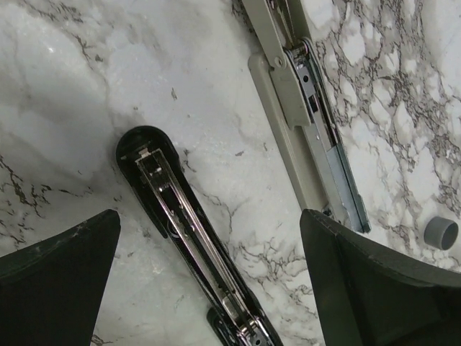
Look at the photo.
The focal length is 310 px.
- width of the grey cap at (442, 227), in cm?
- 3.3 centimeters
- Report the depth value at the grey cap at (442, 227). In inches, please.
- 12.3 inches
